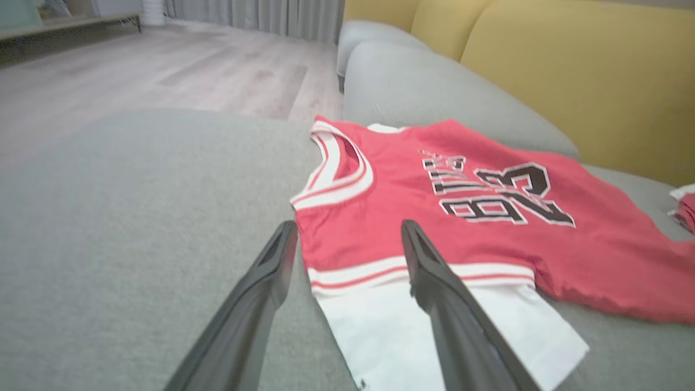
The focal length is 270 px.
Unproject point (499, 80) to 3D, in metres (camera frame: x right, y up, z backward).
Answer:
(0.625, 0.528, -1.078)

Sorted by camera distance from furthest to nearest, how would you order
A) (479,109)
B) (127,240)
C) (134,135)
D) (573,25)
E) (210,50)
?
(210,50) > (573,25) > (479,109) > (134,135) > (127,240)

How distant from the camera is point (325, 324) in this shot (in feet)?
0.51

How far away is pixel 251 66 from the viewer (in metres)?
1.85

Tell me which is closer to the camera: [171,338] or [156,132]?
[171,338]

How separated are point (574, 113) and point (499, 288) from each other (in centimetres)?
83.0

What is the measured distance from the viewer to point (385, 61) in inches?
37.17

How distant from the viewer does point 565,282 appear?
0.620 feet

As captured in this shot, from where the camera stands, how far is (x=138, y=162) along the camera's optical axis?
25.1cm

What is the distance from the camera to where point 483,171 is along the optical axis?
32.2 cm

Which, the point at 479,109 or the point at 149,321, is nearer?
the point at 149,321

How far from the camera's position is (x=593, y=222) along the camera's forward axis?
26.8 centimetres

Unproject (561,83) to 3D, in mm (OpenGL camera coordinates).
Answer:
(648, 379, -782)

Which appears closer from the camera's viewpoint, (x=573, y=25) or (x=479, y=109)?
(x=479, y=109)

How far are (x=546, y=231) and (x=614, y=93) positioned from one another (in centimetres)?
69.7

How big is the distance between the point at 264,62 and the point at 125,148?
2057mm

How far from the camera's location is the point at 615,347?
6.85 inches

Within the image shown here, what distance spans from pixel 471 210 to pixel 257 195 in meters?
0.19

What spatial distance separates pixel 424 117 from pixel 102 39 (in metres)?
2.52

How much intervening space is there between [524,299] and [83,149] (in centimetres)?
41.9

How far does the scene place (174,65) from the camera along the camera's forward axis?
5.266 ft

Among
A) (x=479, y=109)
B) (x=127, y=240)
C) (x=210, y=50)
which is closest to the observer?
(x=127, y=240)

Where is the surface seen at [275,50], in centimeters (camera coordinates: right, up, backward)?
(-65.6, 142.4, -236.7)
